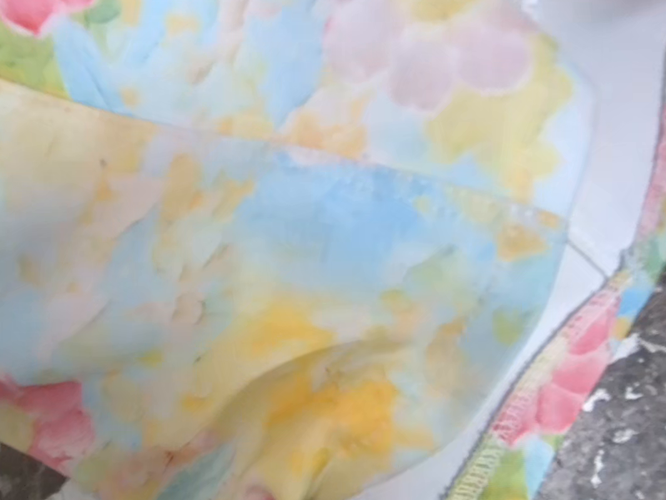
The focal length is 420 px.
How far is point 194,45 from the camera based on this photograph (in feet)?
0.395

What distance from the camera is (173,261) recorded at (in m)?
0.116

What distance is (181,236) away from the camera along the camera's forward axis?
0.381 ft

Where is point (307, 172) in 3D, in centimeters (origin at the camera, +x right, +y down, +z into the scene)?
(-0.8, -1.9, 11.6)

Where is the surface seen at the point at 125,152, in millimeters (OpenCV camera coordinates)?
(-60, -26, 117)

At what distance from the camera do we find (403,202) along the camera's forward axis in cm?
11.7

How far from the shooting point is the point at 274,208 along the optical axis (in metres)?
0.116

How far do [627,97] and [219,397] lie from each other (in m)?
0.143

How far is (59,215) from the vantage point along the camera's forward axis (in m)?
0.115

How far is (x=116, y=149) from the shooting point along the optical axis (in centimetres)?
11.7

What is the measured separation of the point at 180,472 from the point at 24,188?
88 mm

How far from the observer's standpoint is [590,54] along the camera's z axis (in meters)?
0.135

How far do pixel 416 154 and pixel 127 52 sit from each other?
85mm

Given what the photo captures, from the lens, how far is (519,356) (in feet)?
0.407

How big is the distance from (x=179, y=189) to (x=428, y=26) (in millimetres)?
78

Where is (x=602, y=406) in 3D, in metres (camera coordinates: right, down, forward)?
(0.076, 0.042, 0.125)

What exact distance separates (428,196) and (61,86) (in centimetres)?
10.8

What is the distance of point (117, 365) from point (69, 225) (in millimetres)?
40
